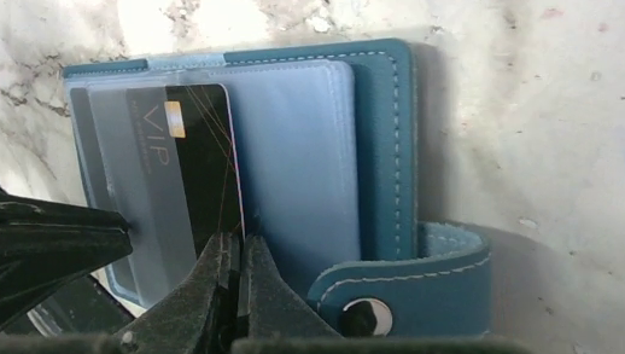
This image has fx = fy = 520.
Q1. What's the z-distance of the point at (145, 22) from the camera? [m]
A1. 0.171 meters

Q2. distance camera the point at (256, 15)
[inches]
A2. 5.6 inches

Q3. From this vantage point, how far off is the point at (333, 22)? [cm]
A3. 12.7 centimeters

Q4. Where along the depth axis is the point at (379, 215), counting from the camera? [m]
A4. 0.127 meters

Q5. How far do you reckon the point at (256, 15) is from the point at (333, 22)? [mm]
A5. 26 millimeters

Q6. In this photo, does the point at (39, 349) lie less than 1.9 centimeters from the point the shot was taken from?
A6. no

